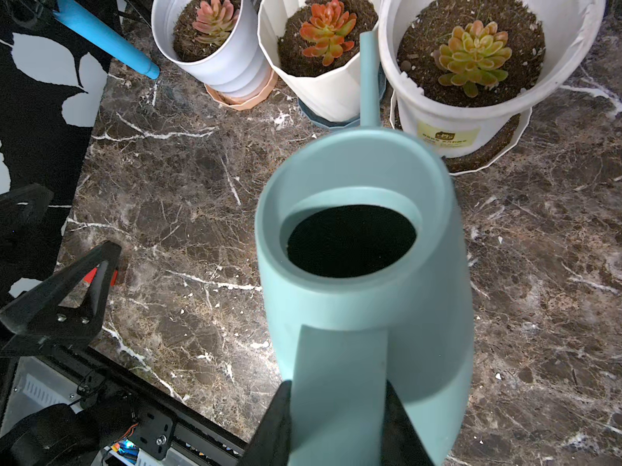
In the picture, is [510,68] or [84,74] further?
[84,74]

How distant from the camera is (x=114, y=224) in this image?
20.49 inches

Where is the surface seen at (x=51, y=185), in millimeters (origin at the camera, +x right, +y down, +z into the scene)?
(-516, -87, 571)

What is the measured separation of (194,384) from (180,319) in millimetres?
101

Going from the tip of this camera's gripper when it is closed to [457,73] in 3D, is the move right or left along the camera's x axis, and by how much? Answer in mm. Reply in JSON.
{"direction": "right", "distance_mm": 133}

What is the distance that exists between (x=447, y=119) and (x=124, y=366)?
1.993 feet

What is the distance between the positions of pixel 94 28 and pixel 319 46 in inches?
13.79

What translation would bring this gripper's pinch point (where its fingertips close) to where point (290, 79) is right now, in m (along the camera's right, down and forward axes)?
(-0.029, -0.204, 0.189)

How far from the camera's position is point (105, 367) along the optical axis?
0.493 metres

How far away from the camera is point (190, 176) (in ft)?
1.551

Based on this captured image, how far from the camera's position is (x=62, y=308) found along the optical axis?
8.56 inches

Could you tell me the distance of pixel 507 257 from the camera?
30.7cm

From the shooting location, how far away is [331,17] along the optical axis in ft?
0.949

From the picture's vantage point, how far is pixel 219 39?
14.10 inches

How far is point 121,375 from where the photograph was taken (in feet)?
1.586

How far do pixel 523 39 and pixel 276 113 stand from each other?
1.049ft

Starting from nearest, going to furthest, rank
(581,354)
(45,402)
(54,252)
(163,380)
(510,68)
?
(510,68)
(581,354)
(163,380)
(45,402)
(54,252)

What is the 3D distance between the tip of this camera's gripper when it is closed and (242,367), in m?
0.367

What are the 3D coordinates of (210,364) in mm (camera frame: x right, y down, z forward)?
(-160, 198, 431)

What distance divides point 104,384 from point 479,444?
597 mm

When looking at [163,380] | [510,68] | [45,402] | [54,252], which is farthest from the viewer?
[54,252]

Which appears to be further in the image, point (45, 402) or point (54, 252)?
point (54, 252)

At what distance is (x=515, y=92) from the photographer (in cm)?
24.1

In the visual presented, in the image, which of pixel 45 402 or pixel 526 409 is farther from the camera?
pixel 45 402

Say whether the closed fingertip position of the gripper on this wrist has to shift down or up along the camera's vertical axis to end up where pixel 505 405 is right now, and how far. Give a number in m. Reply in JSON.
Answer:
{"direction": "down", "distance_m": 0.144}

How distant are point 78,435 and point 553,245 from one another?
65.6 centimetres

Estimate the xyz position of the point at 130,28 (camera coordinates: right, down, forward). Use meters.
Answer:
(-0.345, -0.368, 0.546)
